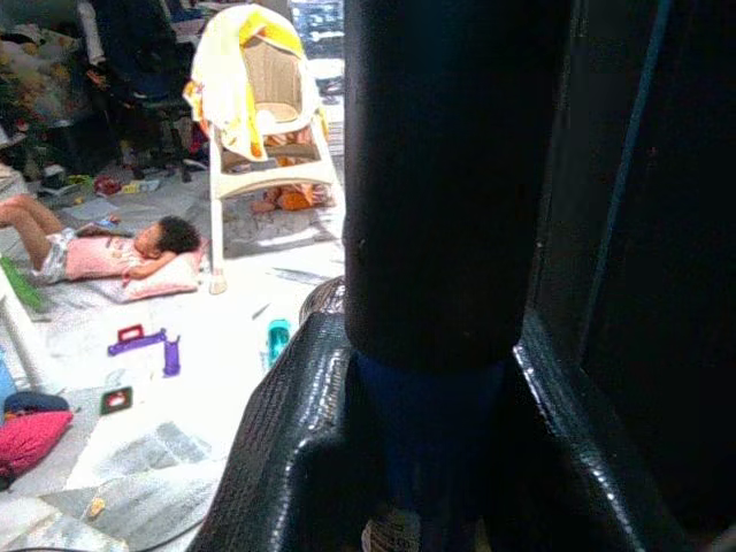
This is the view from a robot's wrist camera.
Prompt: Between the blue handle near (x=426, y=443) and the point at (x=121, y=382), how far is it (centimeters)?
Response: roughly 137.0cm

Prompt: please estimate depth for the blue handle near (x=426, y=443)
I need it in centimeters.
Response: About 6.2cm.

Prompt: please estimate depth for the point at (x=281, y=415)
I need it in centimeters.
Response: It's 5.7cm away.

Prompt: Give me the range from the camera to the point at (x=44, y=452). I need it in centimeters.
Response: 103.4cm or so.

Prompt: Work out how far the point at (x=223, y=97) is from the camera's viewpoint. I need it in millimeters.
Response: About 1558mm from the camera.

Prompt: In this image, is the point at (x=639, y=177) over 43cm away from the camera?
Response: yes

